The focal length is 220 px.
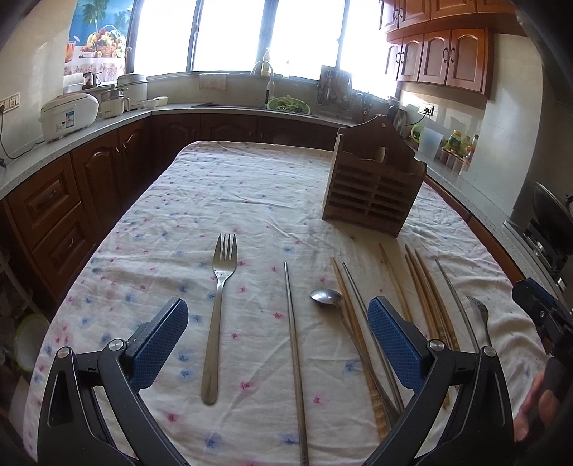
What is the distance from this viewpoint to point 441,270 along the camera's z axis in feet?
0.948

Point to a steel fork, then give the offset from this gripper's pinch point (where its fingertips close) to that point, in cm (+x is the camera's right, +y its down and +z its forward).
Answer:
(219,308), offset (-5.4, 3.5, 7.0)

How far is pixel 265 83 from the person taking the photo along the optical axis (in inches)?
57.60

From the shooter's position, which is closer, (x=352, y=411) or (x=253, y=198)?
(x=352, y=411)

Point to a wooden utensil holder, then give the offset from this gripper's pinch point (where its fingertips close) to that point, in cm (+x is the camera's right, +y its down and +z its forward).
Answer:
[374, 186], offset (15.1, -10.8, 17.7)

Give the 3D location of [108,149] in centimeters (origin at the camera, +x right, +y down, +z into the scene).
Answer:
(-82.8, -42.7, 80.4)

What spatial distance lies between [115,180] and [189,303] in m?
1.112

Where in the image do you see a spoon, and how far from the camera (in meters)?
[326,296], 0.223 meters

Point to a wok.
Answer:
(552, 214)

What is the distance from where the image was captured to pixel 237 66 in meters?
1.524

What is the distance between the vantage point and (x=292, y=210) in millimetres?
363

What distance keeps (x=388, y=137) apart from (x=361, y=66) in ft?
6.221

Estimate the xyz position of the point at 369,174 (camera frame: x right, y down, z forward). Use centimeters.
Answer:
(13.9, -9.1, 30.0)

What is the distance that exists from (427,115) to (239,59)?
1.655 meters

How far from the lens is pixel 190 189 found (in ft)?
1.243

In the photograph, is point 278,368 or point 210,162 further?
point 210,162

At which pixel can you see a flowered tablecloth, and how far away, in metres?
(250,200), 0.372 metres

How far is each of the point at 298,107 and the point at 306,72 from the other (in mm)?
555

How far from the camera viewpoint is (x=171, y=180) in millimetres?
406

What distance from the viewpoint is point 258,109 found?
1172 mm

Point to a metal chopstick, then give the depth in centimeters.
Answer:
(294, 354), 17.3 centimeters

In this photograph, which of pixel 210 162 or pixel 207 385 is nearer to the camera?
pixel 207 385

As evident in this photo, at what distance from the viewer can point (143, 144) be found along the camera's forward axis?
1.121 m
